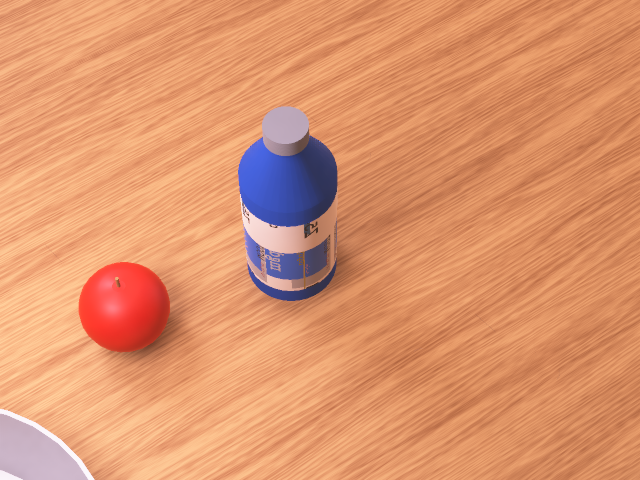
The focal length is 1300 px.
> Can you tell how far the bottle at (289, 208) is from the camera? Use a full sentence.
Seen from the camera, the bottle at (289, 208) lies at a depth of 848 mm.
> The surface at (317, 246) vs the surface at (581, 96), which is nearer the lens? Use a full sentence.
Weighing the surface at (317, 246) against the surface at (581, 96) for camera distance, the nearer is the surface at (317, 246).
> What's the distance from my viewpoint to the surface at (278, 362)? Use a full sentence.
In camera coordinates, the surface at (278, 362) has a depth of 922 mm.
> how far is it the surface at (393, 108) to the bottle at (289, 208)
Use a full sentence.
The estimated distance from the bottle at (289, 208) to the surface at (393, 108) is 227 mm.
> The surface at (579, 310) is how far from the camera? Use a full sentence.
Along the camera's viewing axis, the surface at (579, 310) is 943 mm out.
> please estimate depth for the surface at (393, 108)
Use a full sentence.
Measured from the camera, the surface at (393, 108) is 1043 mm away.
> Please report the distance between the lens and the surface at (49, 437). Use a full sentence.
Looking through the camera, the surface at (49, 437) is about 844 mm away.
